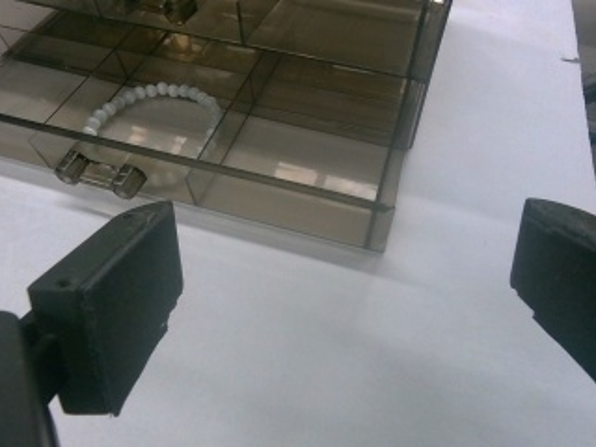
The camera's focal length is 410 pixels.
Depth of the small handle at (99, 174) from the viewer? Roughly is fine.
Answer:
16 centimetres
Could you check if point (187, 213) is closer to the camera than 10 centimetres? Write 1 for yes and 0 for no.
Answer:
0
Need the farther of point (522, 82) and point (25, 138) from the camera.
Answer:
point (522, 82)
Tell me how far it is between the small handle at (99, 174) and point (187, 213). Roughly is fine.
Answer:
4 centimetres
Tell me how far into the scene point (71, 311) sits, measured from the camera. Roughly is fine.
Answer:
7 centimetres
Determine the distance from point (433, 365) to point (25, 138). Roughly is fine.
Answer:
18 centimetres
